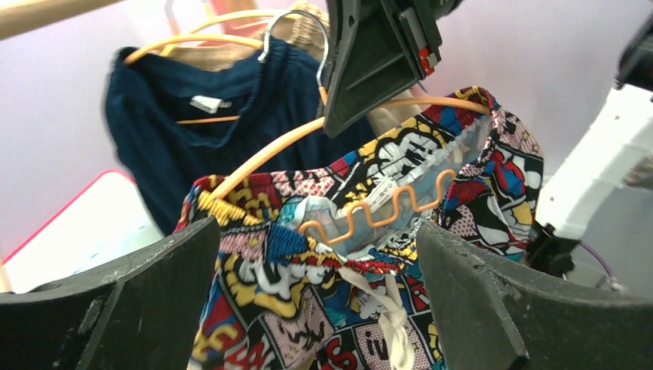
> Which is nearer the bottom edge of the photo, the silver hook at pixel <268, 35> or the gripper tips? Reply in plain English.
The gripper tips are nearer the bottom of the photo than the silver hook at pixel <268, 35>.
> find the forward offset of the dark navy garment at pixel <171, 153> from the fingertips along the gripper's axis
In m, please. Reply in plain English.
The approach-axis offset between the TCP and the dark navy garment at pixel <171, 153> is 0.276m.
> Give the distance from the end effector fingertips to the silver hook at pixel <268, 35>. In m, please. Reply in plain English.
Right now, the silver hook at pixel <268, 35> is 0.293m from the gripper tips.
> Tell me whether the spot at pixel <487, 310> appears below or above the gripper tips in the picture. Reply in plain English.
The spot at pixel <487, 310> appears below the gripper tips in the picture.
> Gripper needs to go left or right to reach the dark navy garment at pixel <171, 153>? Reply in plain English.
The dark navy garment at pixel <171, 153> is positioned to the gripper's left.
